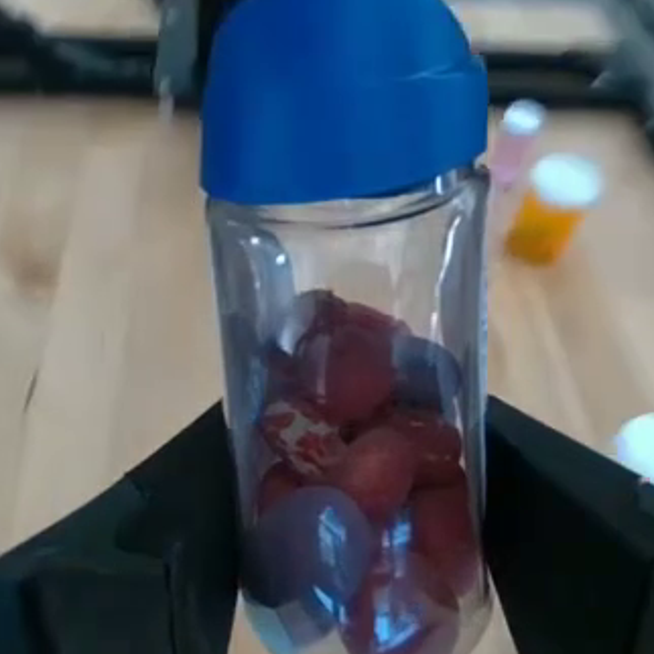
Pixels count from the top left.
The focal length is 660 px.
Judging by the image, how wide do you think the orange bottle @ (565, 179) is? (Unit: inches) 1.6 inches.
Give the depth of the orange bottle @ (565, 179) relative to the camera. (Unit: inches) 17.0 inches.
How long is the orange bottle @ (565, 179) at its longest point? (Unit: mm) 79 millimetres.
